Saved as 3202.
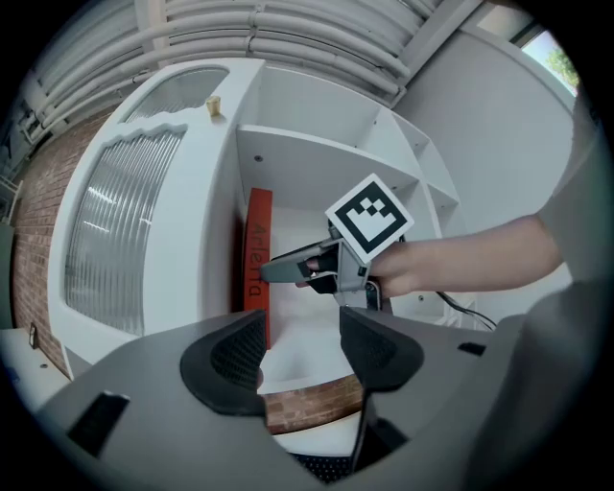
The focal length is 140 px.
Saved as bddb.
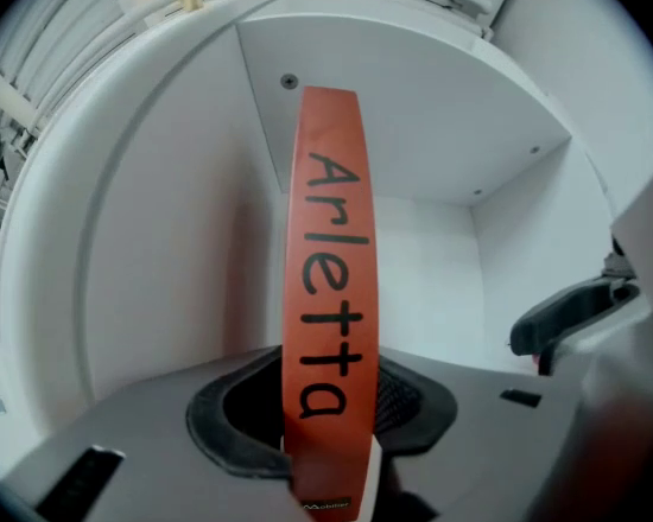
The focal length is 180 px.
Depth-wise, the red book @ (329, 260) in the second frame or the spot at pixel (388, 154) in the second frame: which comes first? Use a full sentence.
From the camera's viewpoint, the closer of the red book @ (329, 260) in the second frame and the spot at pixel (388, 154) in the second frame is the red book @ (329, 260) in the second frame.
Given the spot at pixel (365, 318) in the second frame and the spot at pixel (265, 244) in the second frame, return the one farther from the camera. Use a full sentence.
As for the spot at pixel (365, 318) in the second frame and the spot at pixel (265, 244) in the second frame, the farther away is the spot at pixel (265, 244) in the second frame.
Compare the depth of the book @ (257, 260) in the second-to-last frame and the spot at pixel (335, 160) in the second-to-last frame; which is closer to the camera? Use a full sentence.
Looking at the book @ (257, 260) in the second-to-last frame and the spot at pixel (335, 160) in the second-to-last frame, what sits nearer the lens is the book @ (257, 260) in the second-to-last frame.
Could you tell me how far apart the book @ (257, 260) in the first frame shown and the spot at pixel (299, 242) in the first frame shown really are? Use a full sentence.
Between the book @ (257, 260) in the first frame shown and the spot at pixel (299, 242) in the first frame shown, the distance is 21.3 cm.
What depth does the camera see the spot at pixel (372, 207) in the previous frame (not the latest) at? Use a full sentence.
Seen from the camera, the spot at pixel (372, 207) in the previous frame (not the latest) lies at a depth of 12.6 cm.
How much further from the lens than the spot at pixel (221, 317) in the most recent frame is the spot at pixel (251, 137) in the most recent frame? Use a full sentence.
Relative to the camera, the spot at pixel (251, 137) in the most recent frame is deeper than the spot at pixel (221, 317) in the most recent frame by 3.4 cm.
